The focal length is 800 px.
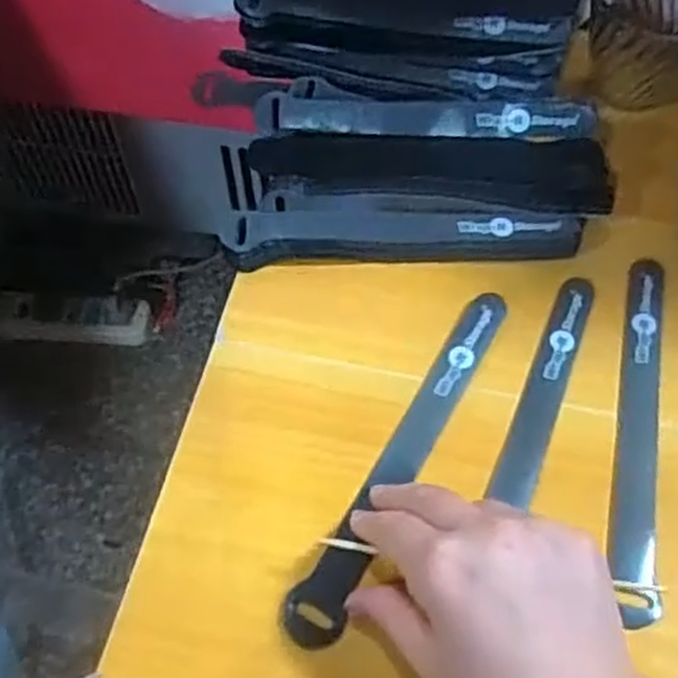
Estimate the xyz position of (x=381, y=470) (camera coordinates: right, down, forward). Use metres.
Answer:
(0.021, 0.064, 0.395)

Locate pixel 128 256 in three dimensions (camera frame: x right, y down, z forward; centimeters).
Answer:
(-27.1, -10.6, 104.6)

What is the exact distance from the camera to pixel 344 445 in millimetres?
405

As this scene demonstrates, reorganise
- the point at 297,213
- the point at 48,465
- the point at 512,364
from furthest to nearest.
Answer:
the point at 48,465 > the point at 297,213 > the point at 512,364

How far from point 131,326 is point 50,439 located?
167 millimetres

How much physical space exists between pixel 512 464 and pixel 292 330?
13.6cm

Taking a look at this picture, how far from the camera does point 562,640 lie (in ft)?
0.938

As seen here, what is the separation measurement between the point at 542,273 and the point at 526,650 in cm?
23.1

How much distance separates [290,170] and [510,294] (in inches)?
5.72

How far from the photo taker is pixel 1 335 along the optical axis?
3.294ft

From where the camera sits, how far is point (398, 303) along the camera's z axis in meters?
0.449

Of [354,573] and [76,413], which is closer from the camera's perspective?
[354,573]

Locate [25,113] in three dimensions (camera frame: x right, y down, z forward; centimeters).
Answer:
(-36.4, -26.2, 93.9)

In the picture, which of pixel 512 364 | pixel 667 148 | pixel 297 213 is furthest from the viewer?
pixel 667 148

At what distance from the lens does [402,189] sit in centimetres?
46.4

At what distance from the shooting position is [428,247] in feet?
1.525

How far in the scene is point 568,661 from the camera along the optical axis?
28.3cm

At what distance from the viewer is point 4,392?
98.9 centimetres

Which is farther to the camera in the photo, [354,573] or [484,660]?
[354,573]

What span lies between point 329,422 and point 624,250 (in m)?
0.205

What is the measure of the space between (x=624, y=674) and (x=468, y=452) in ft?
0.442

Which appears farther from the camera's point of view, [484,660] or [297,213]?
[297,213]

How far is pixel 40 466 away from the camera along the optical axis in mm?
944
